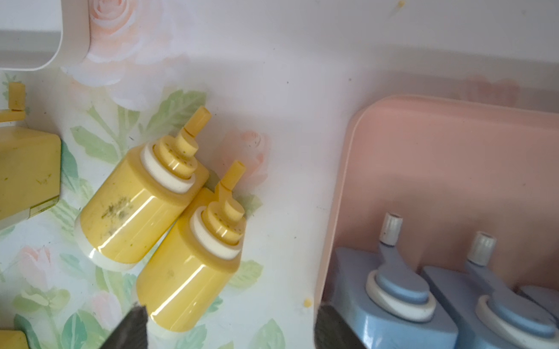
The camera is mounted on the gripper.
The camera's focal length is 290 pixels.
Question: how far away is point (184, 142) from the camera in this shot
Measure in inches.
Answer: 6 in

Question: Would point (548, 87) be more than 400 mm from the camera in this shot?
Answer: no

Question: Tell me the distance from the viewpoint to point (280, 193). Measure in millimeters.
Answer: 235 mm

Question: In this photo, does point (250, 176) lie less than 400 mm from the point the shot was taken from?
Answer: yes

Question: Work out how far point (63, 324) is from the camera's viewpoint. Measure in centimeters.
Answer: 26 cm

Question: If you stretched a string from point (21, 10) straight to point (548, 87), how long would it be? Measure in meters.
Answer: 0.39 m

